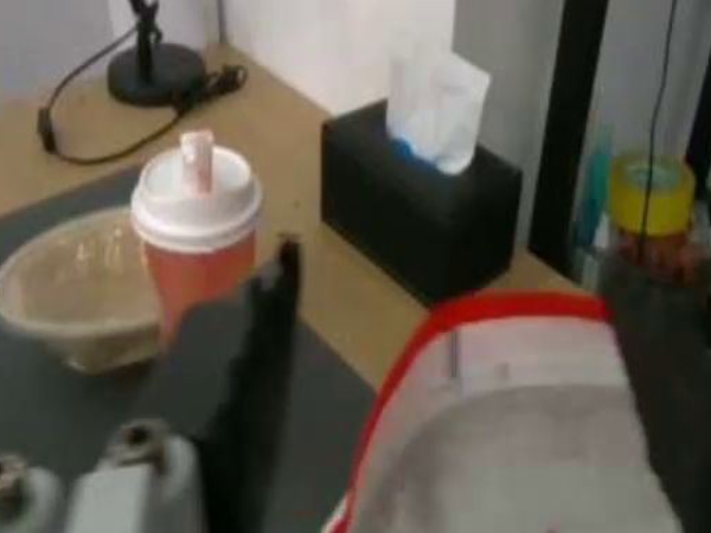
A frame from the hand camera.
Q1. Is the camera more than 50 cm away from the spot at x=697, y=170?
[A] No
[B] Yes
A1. [B]

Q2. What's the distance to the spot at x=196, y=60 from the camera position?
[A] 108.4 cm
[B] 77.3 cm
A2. [A]

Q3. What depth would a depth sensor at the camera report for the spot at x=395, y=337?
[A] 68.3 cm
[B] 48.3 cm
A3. [A]

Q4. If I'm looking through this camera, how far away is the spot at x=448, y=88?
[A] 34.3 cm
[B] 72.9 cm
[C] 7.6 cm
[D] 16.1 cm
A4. [B]

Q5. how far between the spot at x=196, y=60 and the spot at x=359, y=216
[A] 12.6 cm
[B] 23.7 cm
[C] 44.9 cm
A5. [C]

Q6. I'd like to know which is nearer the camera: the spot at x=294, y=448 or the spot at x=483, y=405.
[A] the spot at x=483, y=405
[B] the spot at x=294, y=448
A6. [A]

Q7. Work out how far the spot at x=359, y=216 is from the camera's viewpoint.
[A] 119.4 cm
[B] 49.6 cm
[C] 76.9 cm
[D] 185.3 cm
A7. [C]

